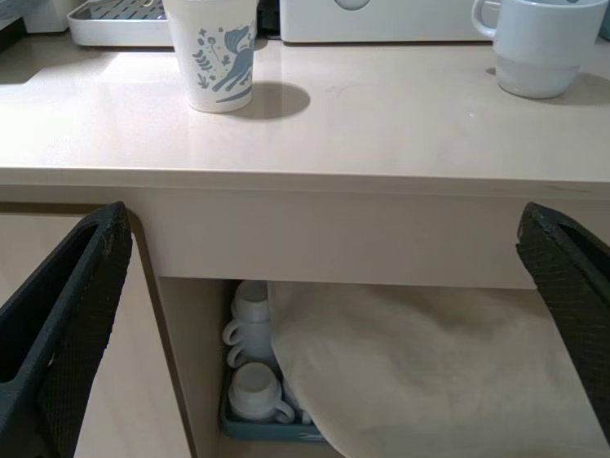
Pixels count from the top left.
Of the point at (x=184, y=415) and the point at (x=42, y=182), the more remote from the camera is the point at (x=184, y=415).
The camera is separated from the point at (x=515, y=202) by 360 mm.
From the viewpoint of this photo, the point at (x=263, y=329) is 702 mm away.
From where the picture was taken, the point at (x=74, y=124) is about 407 mm away.
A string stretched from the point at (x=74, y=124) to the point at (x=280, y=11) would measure 238 mm.
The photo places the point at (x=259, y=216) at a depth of 376 mm.
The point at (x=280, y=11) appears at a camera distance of 527 mm.
